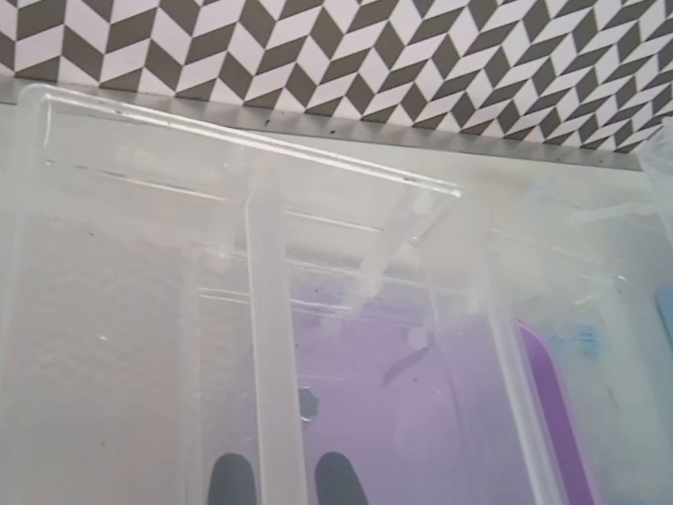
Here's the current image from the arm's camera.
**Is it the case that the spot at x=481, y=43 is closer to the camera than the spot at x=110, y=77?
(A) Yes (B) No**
B

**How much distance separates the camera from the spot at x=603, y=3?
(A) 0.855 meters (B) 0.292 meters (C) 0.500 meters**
C

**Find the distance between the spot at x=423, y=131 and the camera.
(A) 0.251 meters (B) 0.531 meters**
B

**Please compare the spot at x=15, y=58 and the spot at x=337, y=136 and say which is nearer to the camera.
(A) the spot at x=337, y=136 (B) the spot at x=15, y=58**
B

